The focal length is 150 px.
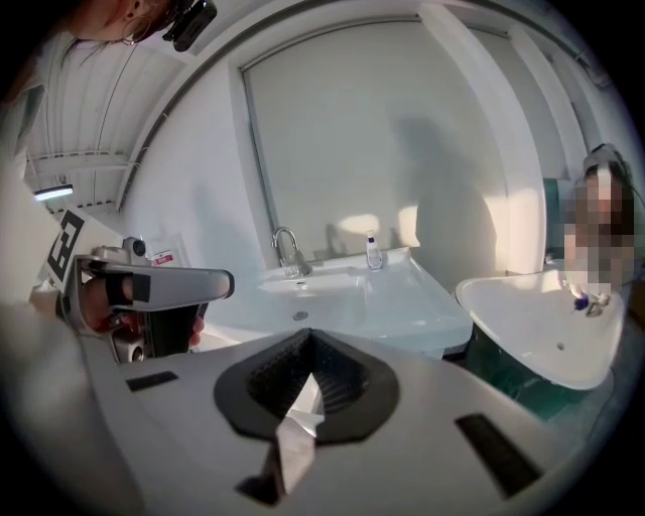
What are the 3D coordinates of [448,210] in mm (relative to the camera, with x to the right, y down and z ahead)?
(678, -246, 632)

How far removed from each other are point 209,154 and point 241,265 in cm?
78.3

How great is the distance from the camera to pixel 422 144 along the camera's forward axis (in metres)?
0.583

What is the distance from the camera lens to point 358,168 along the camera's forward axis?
713 mm

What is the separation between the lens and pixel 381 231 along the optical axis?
0.764 meters

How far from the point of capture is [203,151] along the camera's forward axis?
770 mm

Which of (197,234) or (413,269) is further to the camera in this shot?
(197,234)

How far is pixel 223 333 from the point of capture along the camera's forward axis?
1.222 feet

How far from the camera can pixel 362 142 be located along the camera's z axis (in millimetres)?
668

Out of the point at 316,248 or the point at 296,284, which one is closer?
the point at 296,284

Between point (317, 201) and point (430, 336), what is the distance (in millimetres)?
778

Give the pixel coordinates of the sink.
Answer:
(343,297)

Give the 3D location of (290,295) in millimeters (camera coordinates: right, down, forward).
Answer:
(-130, 179, 686)

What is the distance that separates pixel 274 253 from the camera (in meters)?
0.935

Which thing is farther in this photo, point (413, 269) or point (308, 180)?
point (308, 180)

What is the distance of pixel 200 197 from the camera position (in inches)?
34.34

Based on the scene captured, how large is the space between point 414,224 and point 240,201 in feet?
3.157

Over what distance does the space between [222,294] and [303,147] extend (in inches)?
35.89
